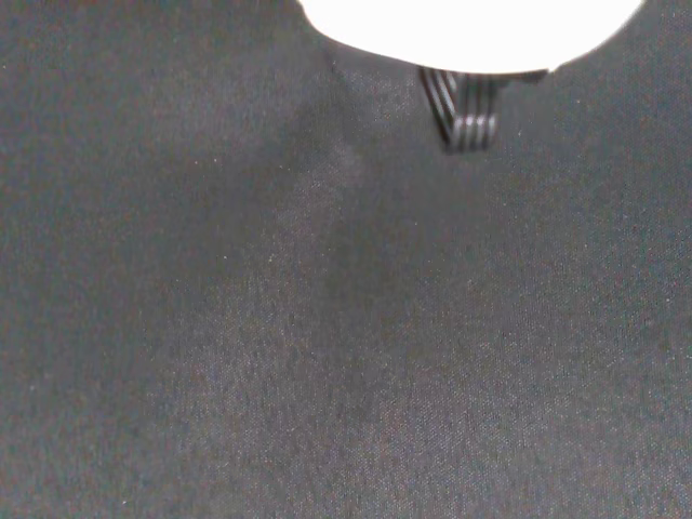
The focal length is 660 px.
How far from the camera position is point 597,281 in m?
0.194

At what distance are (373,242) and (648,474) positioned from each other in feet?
0.339

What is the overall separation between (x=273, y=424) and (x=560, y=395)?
8.7 cm

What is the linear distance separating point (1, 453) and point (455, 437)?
0.145 meters

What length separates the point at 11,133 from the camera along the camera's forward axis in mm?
219

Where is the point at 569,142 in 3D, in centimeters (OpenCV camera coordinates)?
(6.5, -3.5, 19.7)

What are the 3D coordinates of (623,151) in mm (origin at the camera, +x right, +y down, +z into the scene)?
(80, -32, 195)

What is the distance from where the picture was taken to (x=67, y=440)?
0.212 metres

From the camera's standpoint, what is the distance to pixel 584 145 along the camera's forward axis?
0.643 ft

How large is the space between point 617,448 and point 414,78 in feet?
0.409

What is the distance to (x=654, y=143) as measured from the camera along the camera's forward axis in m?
0.194

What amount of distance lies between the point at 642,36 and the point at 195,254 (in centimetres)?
15.0

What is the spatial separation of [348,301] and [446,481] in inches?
2.40

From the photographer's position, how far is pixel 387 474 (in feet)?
0.654

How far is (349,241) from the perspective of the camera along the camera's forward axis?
8.02 inches

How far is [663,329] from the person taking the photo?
0.192 m

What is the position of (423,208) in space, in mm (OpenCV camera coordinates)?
(23, -16, 201)

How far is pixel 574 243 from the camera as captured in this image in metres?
0.196
